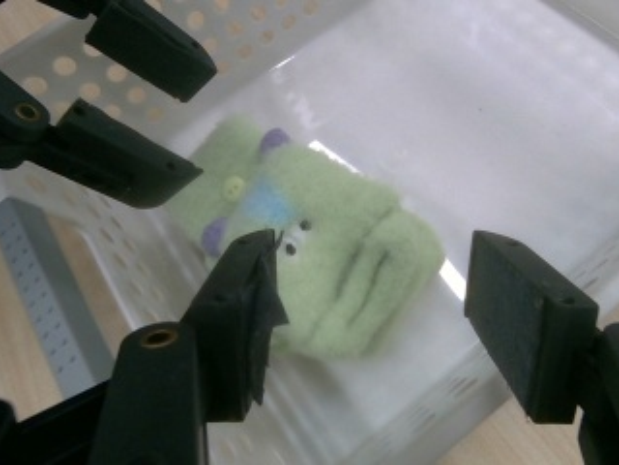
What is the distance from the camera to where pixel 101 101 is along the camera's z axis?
0.209 m

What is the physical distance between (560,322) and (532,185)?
0.148m

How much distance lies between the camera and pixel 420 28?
239 mm

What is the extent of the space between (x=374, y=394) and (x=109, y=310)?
139 millimetres

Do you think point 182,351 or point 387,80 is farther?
point 387,80

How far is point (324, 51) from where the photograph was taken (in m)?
0.247

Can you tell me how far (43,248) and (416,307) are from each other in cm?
14.7

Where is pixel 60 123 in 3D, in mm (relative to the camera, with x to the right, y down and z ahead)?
(-56, -25, 98)

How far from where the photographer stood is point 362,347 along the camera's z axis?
0.483 ft

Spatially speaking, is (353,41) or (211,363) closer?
(211,363)

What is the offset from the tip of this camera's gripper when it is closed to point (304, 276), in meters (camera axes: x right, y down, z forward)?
(-0.017, 0.007, 0.041)

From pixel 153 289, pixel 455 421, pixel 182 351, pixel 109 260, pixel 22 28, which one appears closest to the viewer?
pixel 182 351

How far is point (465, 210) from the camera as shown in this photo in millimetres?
198

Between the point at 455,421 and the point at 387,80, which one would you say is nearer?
the point at 455,421

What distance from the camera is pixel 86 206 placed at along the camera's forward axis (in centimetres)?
19.4

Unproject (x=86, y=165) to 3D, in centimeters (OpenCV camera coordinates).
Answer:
(-5.4, -1.6, 10.5)

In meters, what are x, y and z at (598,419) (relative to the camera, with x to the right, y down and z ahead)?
(0.046, 0.030, 0.064)

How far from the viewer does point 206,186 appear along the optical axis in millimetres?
185

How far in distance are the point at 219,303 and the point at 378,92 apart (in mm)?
190

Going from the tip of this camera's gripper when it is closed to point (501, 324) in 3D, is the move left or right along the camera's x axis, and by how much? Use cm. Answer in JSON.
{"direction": "right", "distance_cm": 2.4}

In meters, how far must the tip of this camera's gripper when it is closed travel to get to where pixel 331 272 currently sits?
0.043

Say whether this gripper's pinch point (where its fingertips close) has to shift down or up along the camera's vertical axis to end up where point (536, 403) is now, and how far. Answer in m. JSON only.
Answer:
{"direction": "down", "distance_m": 0.022}

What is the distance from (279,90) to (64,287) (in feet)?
0.517

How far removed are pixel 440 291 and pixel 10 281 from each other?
0.228 m

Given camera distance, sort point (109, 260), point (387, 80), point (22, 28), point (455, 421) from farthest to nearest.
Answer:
point (22, 28) > point (387, 80) > point (109, 260) > point (455, 421)

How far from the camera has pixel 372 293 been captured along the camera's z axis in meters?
0.153

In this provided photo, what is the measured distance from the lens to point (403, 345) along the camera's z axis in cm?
18.3
